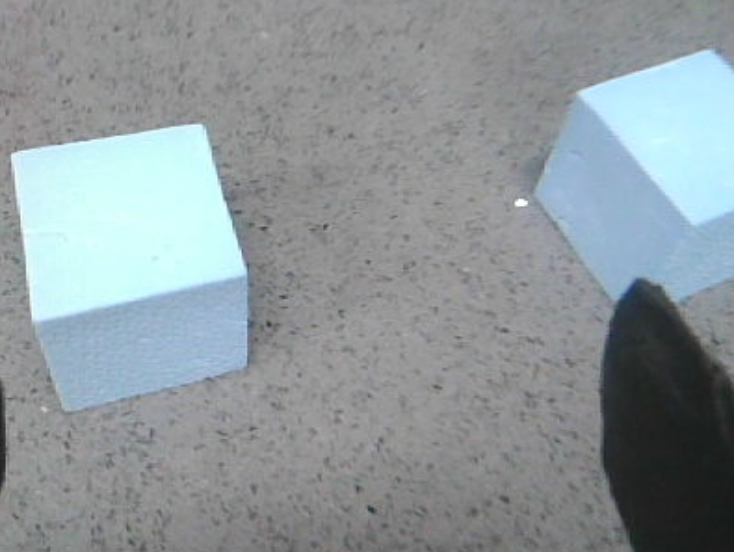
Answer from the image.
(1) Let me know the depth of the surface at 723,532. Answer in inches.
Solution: 3.4 inches
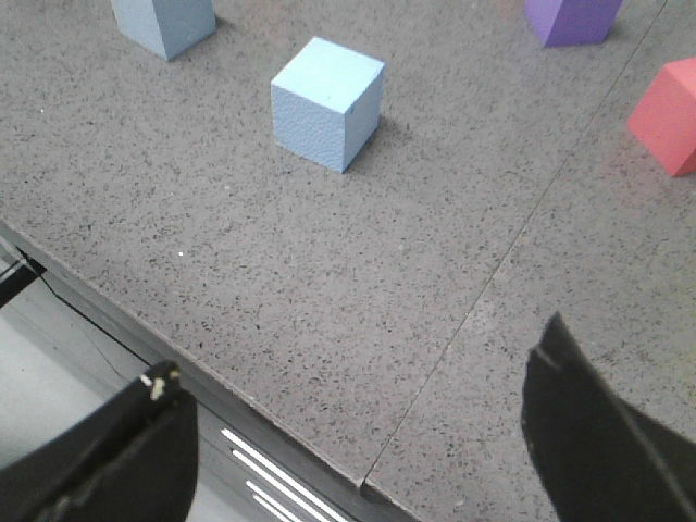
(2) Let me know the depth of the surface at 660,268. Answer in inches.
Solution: 14.7 inches
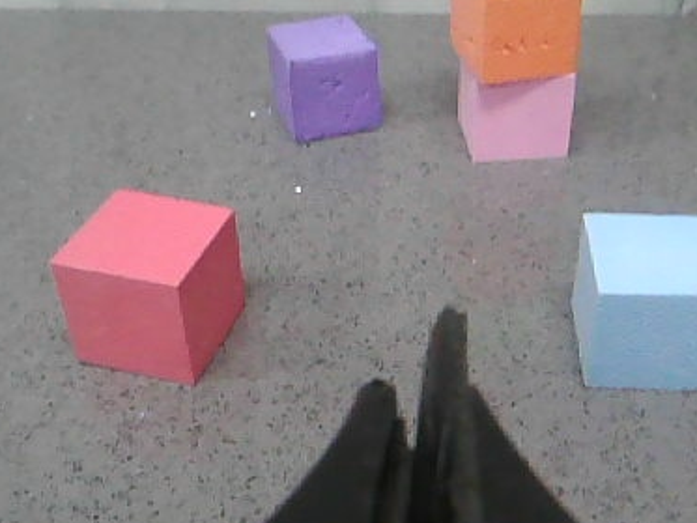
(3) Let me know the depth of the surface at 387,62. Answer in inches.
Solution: 27.5 inches
